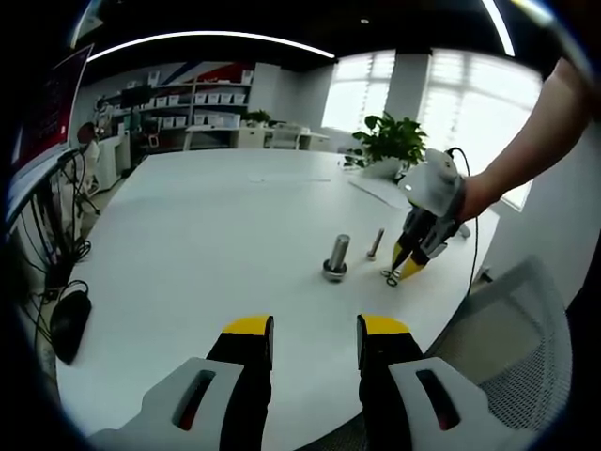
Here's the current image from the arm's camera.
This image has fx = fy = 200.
> camera to the spot at pixel (423,124) longer than camera to the small silver bolt at (376,243)? True or false?
True
> Tell me the distance from the viewpoint to the upright silver threaded metal stud at (337,256). Report lengths in mm.
263
> What is the range offset of the spot at pixel (165,110) behind the spot at pixel (294,255) in mm?
3035
> What's the depth of the spot at pixel (294,169) in this frame in mm?
774
> Report the depth difference of the spot at pixel (300,76) with respect to the spot at pixel (445,95). Report lengths in mm.
2859
> Tell me how far into the scene the spot at pixel (171,176) sits, measured from the camera. Report lengths in mm.
522
